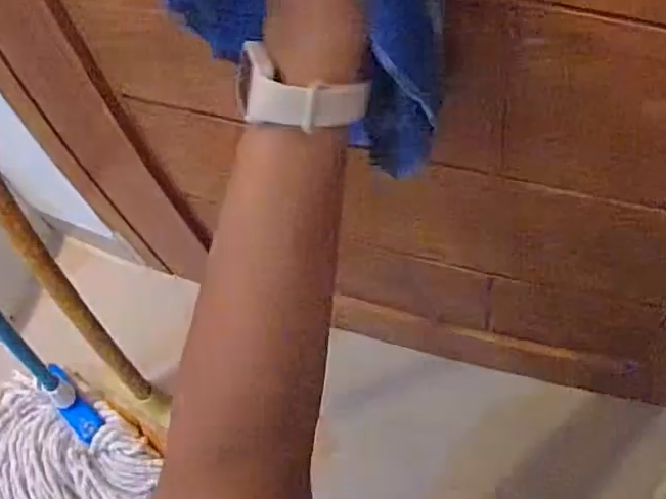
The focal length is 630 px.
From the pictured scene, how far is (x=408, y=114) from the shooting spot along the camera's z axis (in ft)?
0.922

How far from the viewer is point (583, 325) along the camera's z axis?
1.868 ft

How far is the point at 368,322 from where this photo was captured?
2.337 feet

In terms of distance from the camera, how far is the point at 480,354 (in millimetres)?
705

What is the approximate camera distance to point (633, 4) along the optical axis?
0.238 m
